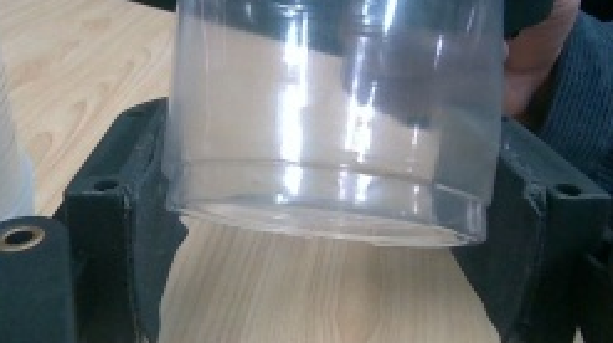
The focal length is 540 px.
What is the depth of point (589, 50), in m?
0.24
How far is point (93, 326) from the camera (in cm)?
7.8
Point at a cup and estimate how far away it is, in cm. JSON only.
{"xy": [336, 98], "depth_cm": 7.5}
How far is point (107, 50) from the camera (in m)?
0.49
